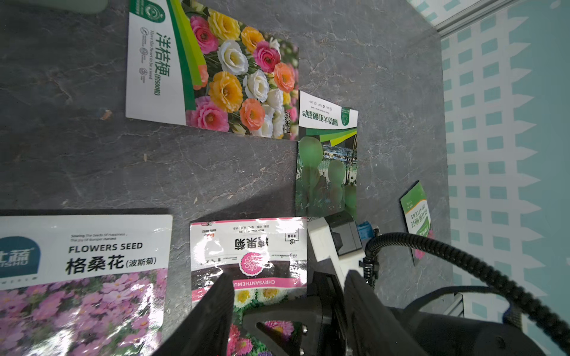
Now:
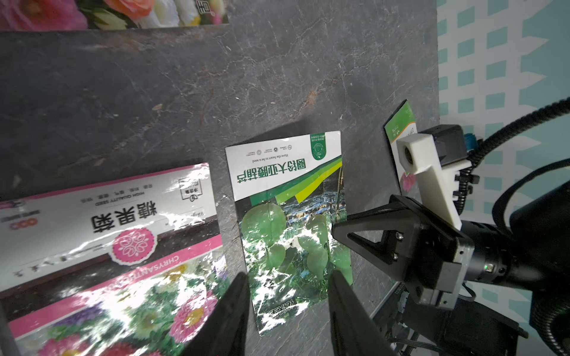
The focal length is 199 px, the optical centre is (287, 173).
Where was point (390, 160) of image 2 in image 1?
[404, 228]
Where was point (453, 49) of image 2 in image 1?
[460, 145]
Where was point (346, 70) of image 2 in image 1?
[373, 155]
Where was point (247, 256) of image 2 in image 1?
hidden
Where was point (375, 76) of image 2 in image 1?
[394, 161]
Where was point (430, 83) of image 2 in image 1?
[440, 169]
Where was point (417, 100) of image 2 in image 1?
[428, 182]
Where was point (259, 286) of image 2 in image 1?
hidden
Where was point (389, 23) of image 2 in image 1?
[406, 124]
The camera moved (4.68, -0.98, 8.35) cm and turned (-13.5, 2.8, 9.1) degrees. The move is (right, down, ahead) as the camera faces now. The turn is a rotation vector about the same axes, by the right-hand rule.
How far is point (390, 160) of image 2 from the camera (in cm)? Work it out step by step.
Match in image 1: (404, 228)
Lens distortion: small
Corrected for the turn = (404, 228) rotated by (13.5, -2.8, -9.1) degrees = (392, 162)
Parallax in x = 392 - 390 = 2 px, too small to triangulate
Depth ≈ 34.8 cm
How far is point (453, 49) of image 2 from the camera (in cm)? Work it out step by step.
Match in image 1: (460, 145)
Lens distortion: small, but non-square pixels can throw off triangulation
Depth ≈ 48.3 cm
